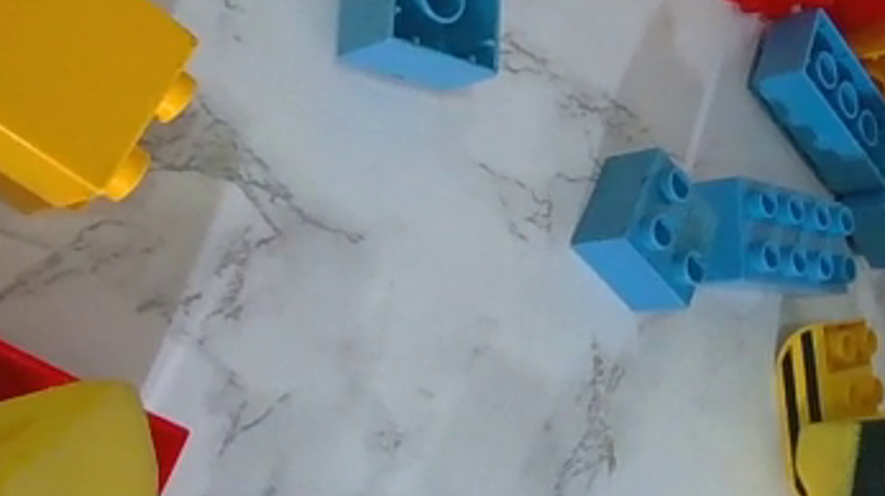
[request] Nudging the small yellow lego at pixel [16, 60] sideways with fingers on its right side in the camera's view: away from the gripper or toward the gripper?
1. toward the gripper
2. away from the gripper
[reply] 2
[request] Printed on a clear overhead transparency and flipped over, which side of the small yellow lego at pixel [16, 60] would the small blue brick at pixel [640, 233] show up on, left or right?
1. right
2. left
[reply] 2
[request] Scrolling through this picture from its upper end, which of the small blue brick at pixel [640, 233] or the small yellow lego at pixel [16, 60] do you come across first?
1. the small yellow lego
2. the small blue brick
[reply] 1
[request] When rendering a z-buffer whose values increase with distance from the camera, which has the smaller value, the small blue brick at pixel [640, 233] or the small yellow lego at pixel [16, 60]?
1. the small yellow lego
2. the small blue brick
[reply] 1
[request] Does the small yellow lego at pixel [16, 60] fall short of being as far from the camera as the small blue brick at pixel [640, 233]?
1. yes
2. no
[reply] 1
